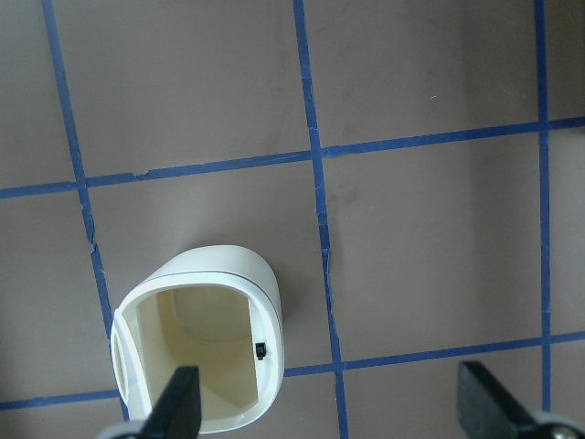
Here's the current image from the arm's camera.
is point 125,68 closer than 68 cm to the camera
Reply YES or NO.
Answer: YES
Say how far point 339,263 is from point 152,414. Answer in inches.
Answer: I get 13.9 in.
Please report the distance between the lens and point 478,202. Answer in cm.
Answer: 44.8 cm, roughly.
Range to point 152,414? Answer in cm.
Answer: 11.4 cm or so.
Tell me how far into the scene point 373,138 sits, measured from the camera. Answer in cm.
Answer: Maybe 43.3 cm.
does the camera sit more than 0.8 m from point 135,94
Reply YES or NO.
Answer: NO
